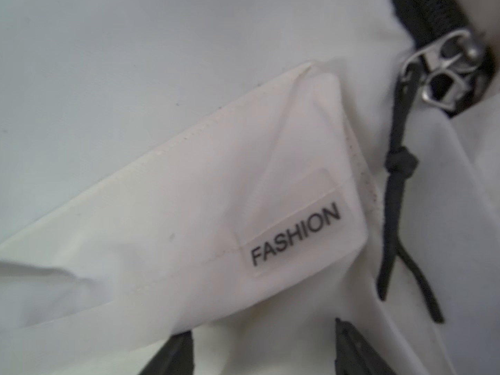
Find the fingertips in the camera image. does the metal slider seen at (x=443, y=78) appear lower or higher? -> higher
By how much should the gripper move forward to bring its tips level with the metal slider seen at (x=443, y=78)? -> 0.035 m
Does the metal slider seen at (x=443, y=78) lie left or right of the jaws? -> right
